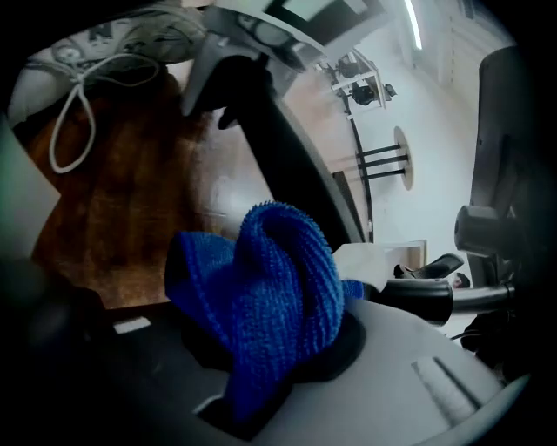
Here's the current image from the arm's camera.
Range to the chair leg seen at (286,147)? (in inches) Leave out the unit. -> 3.5
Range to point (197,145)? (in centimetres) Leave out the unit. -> 15.1
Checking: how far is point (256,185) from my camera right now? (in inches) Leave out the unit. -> 9.0
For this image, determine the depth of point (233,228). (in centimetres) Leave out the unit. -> 19.0
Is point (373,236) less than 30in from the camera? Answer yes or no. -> no
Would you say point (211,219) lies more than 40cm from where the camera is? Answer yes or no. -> no
